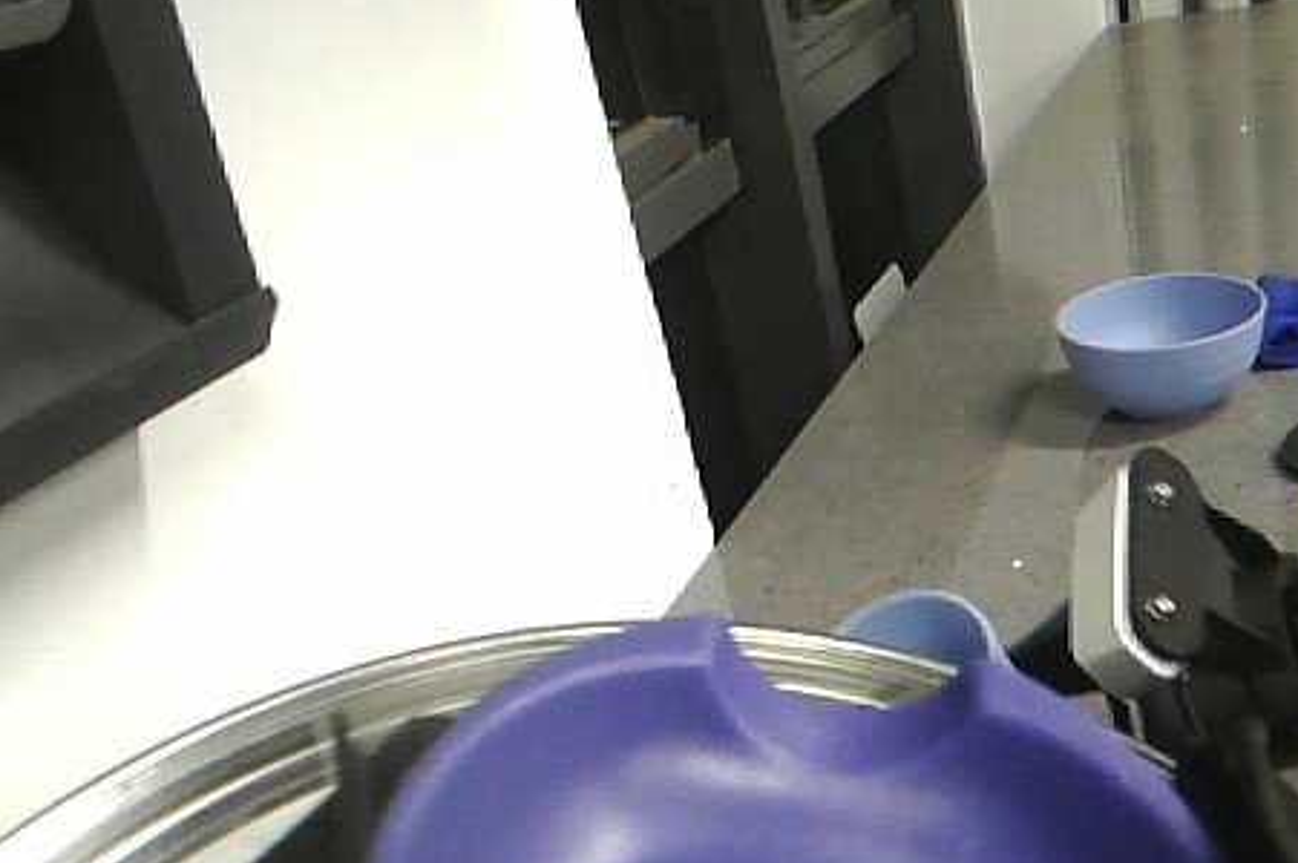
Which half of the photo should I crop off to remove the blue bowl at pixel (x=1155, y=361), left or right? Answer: right
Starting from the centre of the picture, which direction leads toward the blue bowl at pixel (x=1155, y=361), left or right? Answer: right
